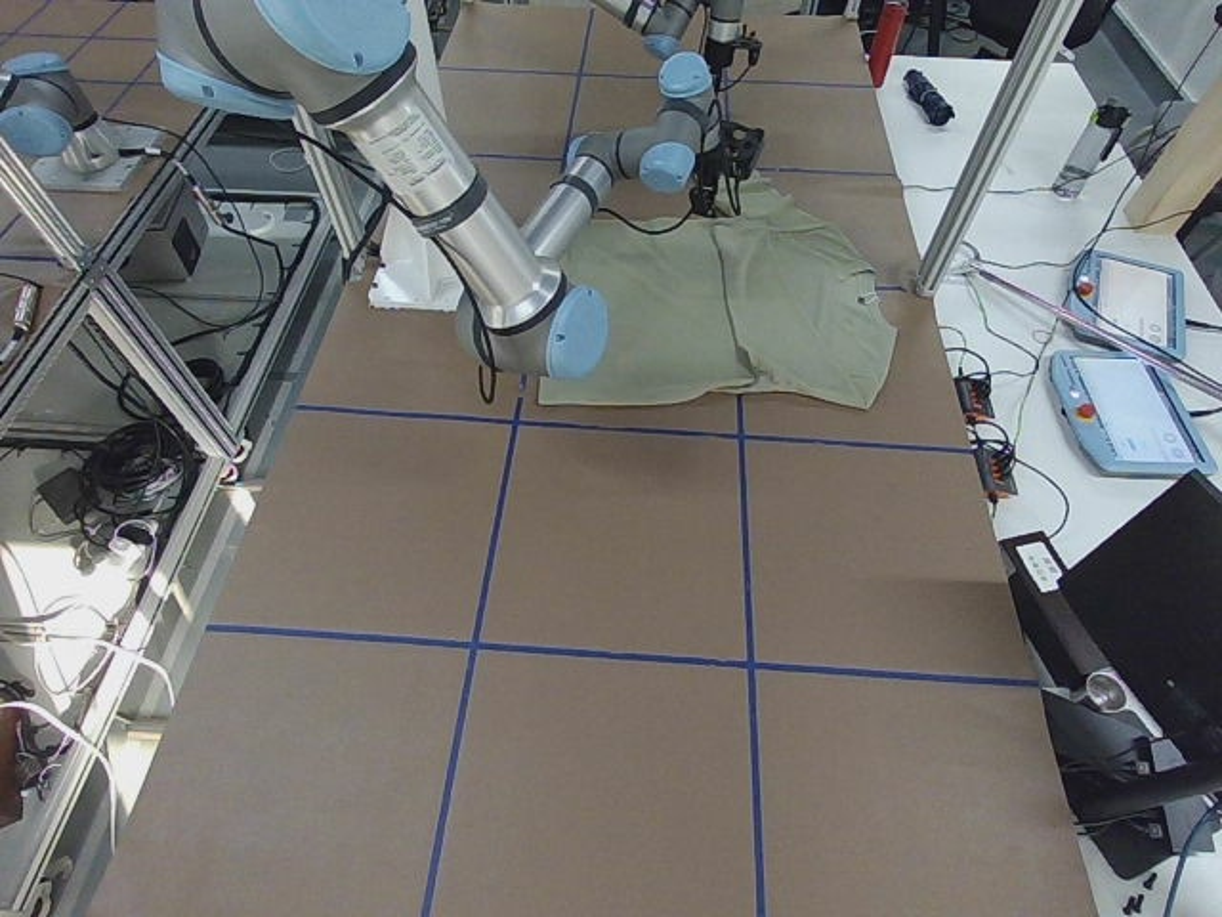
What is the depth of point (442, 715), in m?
0.967
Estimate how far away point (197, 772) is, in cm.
92.4
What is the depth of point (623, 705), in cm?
97.7
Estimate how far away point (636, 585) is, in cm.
107.6
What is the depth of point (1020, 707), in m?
0.972
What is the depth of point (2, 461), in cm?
205.2
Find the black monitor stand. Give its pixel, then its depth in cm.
(1119, 780), 97.5 cm
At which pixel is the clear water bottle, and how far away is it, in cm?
(1089, 151), 183.3 cm
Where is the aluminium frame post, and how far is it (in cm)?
(1022, 79), 107.3 cm
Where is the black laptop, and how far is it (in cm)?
(1137, 618), 89.5 cm
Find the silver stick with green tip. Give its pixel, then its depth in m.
(1108, 331), 1.477 m
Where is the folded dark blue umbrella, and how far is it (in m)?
(930, 100), 2.004 m
